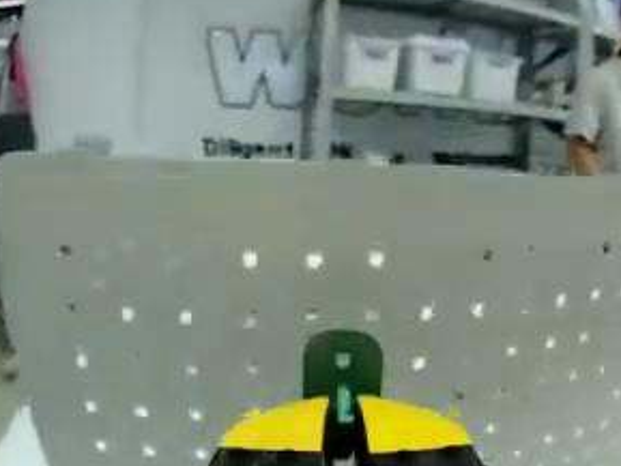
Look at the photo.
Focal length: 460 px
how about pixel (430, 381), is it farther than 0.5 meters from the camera no
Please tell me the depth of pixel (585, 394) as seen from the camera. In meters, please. 0.23
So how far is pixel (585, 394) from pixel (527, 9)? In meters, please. 2.44
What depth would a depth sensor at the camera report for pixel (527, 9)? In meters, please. 2.05
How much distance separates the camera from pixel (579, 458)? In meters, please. 0.25
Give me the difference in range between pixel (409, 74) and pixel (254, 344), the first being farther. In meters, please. 1.86
